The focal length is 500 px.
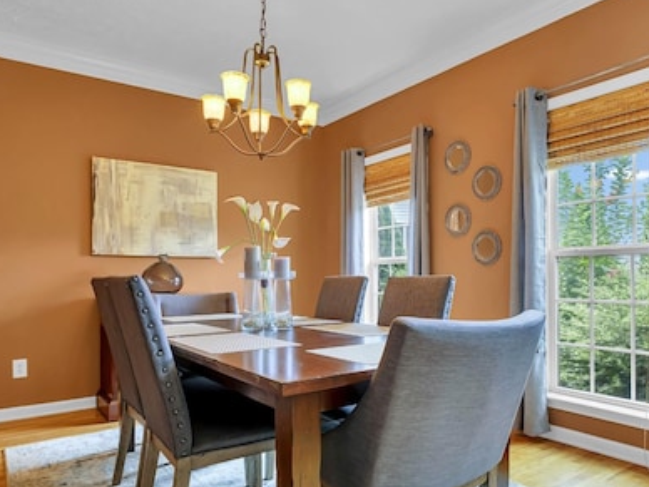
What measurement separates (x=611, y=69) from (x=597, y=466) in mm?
2008

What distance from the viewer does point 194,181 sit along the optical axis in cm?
408

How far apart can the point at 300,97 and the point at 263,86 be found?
200cm

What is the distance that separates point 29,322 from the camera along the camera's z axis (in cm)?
343

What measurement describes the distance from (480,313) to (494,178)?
871 millimetres

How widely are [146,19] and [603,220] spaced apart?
2.90m

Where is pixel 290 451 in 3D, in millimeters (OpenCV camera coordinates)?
(-84, 512, 1201)

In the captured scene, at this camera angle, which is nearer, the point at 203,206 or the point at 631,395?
the point at 631,395

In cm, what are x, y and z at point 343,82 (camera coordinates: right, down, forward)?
(16, -128, 417)

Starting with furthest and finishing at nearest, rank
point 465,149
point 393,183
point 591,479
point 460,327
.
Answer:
1. point 393,183
2. point 465,149
3. point 591,479
4. point 460,327

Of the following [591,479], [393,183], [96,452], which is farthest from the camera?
[393,183]

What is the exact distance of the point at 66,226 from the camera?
360 cm

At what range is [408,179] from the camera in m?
3.88

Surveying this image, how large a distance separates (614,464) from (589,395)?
1.33 ft

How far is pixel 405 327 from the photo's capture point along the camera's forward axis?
3.58 ft

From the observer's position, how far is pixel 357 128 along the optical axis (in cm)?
446

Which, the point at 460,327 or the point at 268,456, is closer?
the point at 460,327

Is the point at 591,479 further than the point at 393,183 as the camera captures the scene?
No

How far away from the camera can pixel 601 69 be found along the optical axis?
2678 millimetres

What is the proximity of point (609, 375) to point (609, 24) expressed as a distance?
185 cm

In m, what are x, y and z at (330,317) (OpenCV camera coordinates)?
(0.03, 0.42, 2.77)

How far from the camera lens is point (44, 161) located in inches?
140

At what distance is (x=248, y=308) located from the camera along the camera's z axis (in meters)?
2.20
